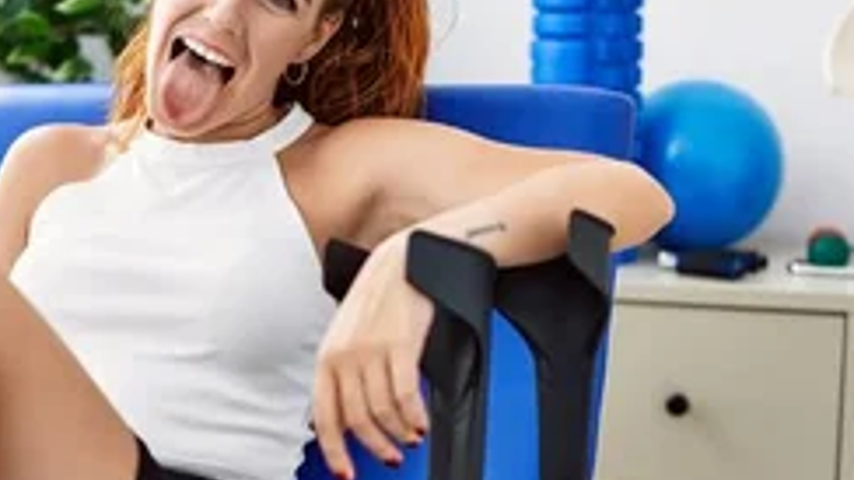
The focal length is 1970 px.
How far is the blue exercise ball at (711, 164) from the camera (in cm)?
215.8
